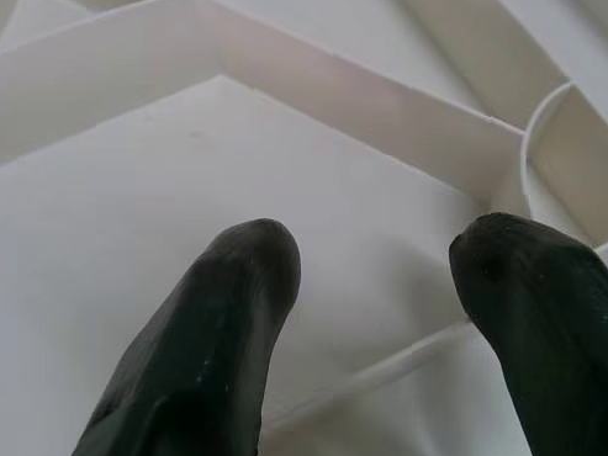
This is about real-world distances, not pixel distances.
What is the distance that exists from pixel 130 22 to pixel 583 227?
13.7cm

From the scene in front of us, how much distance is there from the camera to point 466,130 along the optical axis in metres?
0.12

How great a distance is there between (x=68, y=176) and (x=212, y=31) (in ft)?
0.19

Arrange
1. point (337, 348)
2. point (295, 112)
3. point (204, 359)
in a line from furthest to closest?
point (295, 112)
point (337, 348)
point (204, 359)

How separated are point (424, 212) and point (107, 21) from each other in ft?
0.33

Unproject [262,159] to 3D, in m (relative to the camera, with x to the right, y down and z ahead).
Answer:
(-0.012, -0.020, 0.145)

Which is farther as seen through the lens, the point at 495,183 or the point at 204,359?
the point at 495,183

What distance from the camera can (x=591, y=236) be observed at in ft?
0.43

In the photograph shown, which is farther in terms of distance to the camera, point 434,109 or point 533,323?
point 434,109

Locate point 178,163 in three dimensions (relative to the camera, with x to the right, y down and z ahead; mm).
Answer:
(-36, -19, 145)

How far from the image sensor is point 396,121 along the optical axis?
136mm

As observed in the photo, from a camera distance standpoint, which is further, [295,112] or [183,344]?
[295,112]

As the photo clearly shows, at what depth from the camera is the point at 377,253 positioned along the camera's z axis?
12.7cm

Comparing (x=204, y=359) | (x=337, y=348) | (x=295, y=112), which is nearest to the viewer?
(x=204, y=359)

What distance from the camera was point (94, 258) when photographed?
12.6 centimetres

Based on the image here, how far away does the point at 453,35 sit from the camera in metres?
0.15

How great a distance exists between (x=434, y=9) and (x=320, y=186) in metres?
0.07

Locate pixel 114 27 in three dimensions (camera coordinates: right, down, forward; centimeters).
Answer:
(-5.1, -5.4, 13.7)

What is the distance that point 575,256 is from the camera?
6.8cm

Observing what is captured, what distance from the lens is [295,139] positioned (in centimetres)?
14.7

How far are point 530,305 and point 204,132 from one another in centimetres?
10.9

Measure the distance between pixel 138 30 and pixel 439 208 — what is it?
9.7 cm

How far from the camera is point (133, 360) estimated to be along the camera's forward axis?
65mm
